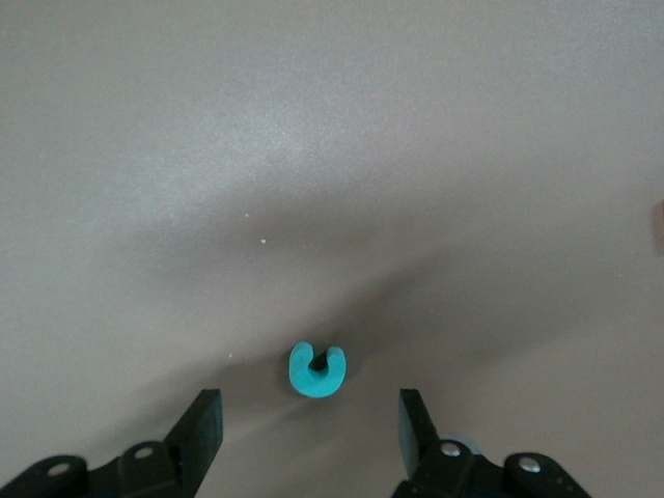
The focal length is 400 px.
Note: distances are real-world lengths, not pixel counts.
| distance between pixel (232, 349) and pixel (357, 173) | 4 inches. |
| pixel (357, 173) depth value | 7 inches. |
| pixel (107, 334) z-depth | 7 inches. |
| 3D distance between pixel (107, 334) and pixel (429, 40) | 7 inches. |
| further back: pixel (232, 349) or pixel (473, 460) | Pixel (232, 349). |
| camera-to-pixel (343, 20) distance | 6 inches. |
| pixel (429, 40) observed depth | 6 inches. |
